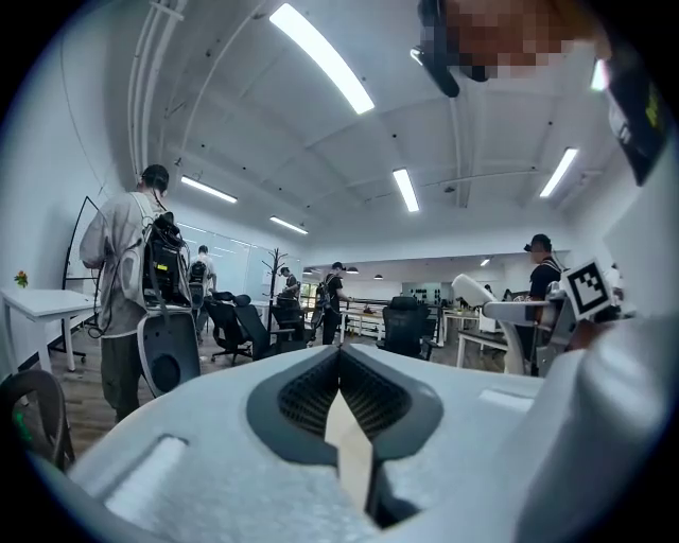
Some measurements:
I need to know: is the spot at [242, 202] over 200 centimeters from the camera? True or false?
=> true
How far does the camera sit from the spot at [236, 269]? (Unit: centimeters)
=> about 401.4 centimeters
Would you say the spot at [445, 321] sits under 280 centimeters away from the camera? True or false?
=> false
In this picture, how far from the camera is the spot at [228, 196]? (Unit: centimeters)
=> about 273.1 centimeters
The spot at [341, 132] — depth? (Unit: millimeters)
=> about 2203 millimeters
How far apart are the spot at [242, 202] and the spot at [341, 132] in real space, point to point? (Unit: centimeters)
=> about 341.2 centimeters
